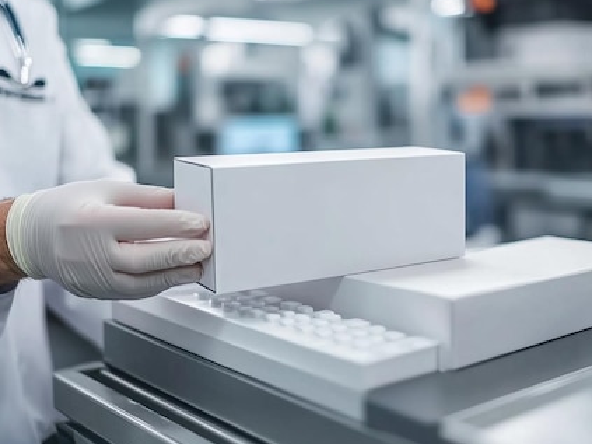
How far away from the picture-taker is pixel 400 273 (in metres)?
0.69

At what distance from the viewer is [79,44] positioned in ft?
19.9

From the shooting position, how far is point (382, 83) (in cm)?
746

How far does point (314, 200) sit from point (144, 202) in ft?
0.63

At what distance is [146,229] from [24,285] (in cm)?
55

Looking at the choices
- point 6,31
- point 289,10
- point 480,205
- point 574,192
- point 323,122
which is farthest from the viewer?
point 289,10

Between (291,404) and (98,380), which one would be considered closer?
(291,404)

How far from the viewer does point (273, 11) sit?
320 inches

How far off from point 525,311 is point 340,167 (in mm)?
201

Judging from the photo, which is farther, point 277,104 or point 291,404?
point 277,104

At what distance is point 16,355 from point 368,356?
0.72 metres

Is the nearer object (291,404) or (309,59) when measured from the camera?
(291,404)

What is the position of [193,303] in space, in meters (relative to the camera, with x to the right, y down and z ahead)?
(-0.10, 0.08, 0.74)

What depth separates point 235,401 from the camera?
649mm

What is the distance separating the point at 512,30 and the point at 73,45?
12.4ft

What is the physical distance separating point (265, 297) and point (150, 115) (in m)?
5.27

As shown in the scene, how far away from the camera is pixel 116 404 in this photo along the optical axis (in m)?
0.74

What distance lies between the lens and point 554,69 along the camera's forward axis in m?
2.93

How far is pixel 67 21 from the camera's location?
6.13 meters

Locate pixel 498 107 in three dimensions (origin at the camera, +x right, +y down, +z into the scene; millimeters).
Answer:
(896, -507, 3389)

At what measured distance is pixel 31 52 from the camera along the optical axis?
1250mm

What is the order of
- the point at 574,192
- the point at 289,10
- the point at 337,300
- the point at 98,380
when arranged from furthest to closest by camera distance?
the point at 289,10 > the point at 574,192 > the point at 98,380 > the point at 337,300

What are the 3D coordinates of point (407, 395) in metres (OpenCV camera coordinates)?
(0.08, 0.12, 0.54)
